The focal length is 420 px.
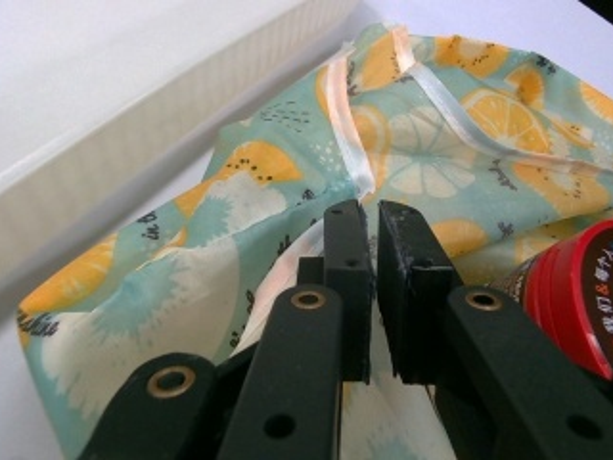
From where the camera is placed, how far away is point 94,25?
18.4 centimetres

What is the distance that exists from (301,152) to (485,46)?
155 mm

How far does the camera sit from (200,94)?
0.158 m

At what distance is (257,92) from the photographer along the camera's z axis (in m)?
0.196

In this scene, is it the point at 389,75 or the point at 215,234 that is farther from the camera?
the point at 389,75

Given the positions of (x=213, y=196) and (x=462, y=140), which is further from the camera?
(x=462, y=140)

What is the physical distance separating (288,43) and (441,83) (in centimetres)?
7.3

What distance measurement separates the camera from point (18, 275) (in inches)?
5.06

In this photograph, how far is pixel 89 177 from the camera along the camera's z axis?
0.131 meters

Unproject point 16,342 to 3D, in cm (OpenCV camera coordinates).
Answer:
(-8.2, 3.2, 12.1)

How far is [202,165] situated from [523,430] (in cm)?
14.5

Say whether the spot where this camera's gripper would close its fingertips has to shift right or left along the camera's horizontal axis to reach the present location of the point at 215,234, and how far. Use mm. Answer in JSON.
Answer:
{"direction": "left", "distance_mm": 36}

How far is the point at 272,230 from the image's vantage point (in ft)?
0.322

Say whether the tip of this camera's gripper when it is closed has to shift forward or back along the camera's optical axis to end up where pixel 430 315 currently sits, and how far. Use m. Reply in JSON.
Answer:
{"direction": "back", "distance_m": 0.037}

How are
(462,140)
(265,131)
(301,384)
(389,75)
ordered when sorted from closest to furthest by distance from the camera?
(301,384)
(265,131)
(462,140)
(389,75)

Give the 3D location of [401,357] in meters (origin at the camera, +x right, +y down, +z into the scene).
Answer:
(0.018, 0.024, 0.079)

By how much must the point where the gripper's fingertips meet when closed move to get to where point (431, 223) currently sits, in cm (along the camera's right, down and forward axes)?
(2.7, -1.0, 2.7)

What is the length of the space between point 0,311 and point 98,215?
1.55 inches

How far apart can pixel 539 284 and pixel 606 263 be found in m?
0.016

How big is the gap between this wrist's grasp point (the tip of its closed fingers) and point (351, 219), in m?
0.021

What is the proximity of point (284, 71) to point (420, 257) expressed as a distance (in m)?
0.158

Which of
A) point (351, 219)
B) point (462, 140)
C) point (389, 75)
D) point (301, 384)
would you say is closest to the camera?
point (301, 384)

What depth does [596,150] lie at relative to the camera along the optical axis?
0.192m

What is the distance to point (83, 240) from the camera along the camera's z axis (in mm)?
140

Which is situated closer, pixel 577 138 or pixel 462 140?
pixel 462 140

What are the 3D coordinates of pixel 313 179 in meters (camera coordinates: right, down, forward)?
(0.002, -0.013, 0.110)

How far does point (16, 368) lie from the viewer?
0.119 metres
